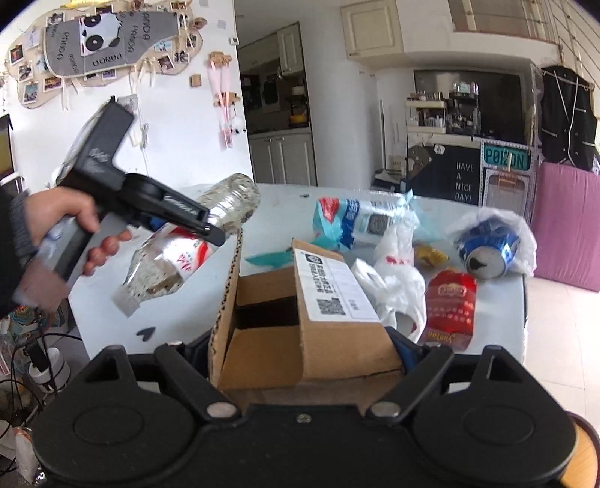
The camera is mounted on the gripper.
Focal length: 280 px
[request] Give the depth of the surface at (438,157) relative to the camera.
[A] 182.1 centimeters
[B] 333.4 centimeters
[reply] A
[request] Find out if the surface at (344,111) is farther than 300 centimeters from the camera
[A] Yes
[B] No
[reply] B
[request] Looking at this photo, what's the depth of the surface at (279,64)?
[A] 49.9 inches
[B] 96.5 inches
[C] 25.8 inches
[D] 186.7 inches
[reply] B
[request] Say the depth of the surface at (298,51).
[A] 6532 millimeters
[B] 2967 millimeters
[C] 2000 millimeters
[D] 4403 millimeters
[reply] C
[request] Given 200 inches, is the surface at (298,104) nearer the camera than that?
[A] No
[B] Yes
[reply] B
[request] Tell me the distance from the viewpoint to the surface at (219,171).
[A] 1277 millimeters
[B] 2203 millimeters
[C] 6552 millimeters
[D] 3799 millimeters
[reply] A
